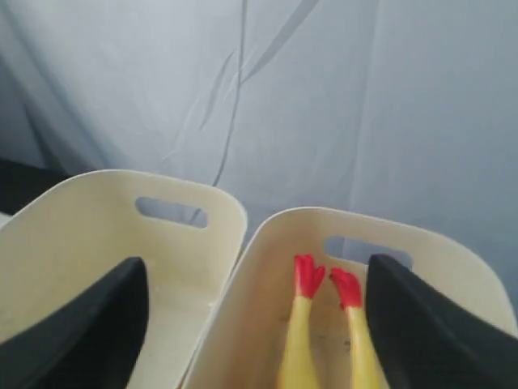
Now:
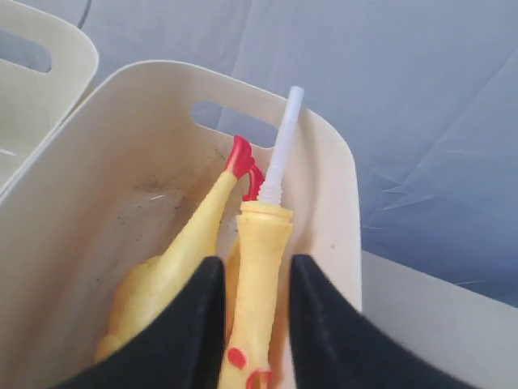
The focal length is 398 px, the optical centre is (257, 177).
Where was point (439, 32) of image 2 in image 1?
out of view
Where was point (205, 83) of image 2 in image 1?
[333, 221]
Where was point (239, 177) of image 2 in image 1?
hidden
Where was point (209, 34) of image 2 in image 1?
[325, 168]
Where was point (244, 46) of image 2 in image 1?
[358, 174]
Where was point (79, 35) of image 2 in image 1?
[231, 200]
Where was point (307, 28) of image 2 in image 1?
[417, 150]
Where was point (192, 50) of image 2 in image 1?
[311, 184]
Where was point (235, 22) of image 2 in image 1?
[347, 155]
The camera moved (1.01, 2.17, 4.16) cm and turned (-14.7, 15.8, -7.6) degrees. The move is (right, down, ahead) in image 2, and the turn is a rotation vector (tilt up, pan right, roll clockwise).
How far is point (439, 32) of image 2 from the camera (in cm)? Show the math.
Same point in image 1: out of view, so can't triangulate
Depth by eye ≈ 36.9 cm
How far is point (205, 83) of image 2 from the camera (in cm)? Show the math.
Same point in image 1: (333, 221)
Lens distortion: small
With the camera's turn undone = (333, 221) rotated by (14.7, -15.8, 7.6) degrees = (222, 120)
Shift in y = 120 − 83 = 37 px
Pixels from centre = 120 − 177 = -57 px
Depth = (focal length × move down − pixels from centre × move ahead) ÷ shift = (398 × 2.17 − (-57) × 4.16) ÷ 37 = (863.66 − (-237.12)) ÷ 37 = 1100.78 ÷ 37 = 29.8 cm
